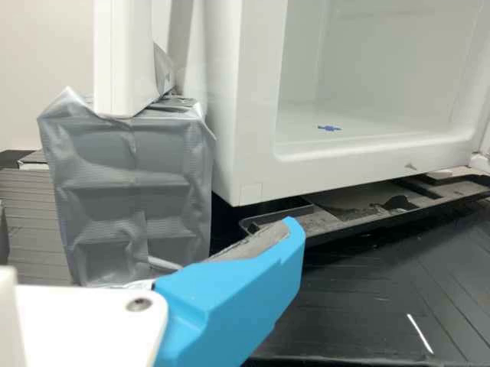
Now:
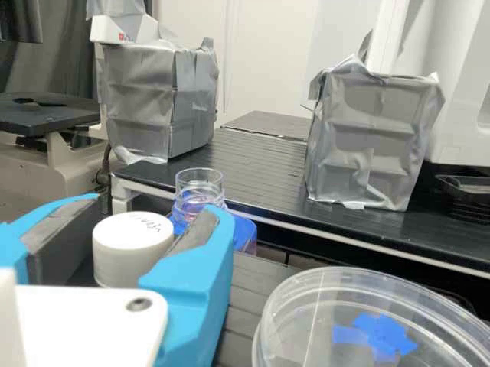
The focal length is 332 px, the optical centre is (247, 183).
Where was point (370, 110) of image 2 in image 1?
[120, 163]
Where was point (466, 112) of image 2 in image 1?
[257, 141]
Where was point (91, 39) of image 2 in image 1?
out of view
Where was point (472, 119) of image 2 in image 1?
[266, 149]
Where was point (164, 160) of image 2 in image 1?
out of view
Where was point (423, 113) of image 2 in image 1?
[192, 159]
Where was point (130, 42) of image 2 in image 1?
out of view
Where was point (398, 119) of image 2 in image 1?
[163, 170]
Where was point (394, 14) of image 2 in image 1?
[112, 27]
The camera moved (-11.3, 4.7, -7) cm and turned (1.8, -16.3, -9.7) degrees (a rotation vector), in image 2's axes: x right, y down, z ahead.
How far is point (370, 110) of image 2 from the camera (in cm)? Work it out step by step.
In image 1: (120, 163)
Lens distortion: small
With the camera's turn undone = (120, 163) rotated by (-1.8, 16.3, 9.7) degrees = (224, 162)
Shift in x = 224 − 370 = -146 px
Pixels from centre = 224 − 247 = -23 px
Depth = (focal length × move right − pixels from centre × move ahead) / shift = (332 × (-11.3) − (-23) × (-7)) / (-146) = (-3751.6 − 161) / (-146) = -3912.6 / (-146) = 26.8 cm
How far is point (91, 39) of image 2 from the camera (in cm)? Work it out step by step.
In image 1: out of view, so can't triangulate
Estimated depth ≈ 33.2 cm
